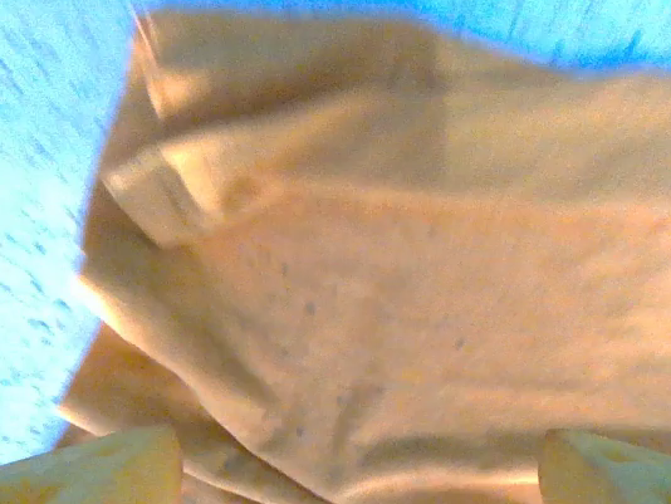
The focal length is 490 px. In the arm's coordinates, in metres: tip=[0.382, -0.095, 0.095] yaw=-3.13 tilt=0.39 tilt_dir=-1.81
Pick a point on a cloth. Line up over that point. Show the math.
Cloth: pixel (390, 250)
Spot straight below the gripper: (336, 352)
Error right in the picture ≈ 0.018 m
Error up in the picture ≈ 0.035 m
Picture right, in the arm's axes = (cos(yaw), sin(yaw)) = (cos(-3.13), sin(-3.13)) = (-1.000, -0.012)
Picture up, in the arm's axes = (-sin(yaw), cos(yaw)) = (0.012, -1.000)
Move = error right × picture right + error up × picture up = 0.018 × (-1.000, -0.012) + 0.035 × (0.012, -1.000) = (-0.018, -0.035) m
Target = tip + move = (0.382, -0.095) + (-0.018, -0.035) = (0.364, -0.130) m
Length of the move = √((-0.018)² + (-0.035)²) = 0.039 m
Lined up before the move (within 0.02 m)? 0.039 ≥ 0.02, so no
